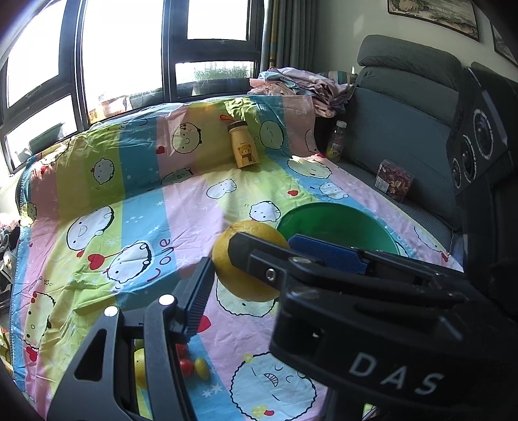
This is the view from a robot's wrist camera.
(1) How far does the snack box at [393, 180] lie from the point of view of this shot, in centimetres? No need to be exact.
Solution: 52 cm.
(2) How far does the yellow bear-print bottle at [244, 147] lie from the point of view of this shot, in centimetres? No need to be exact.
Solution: 54 cm.
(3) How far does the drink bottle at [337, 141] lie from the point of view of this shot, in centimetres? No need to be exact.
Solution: 68 cm.
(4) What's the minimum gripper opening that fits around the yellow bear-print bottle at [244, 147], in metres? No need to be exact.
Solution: 0.07 m.
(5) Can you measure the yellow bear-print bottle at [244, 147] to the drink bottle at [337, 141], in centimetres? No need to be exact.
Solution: 37 cm.
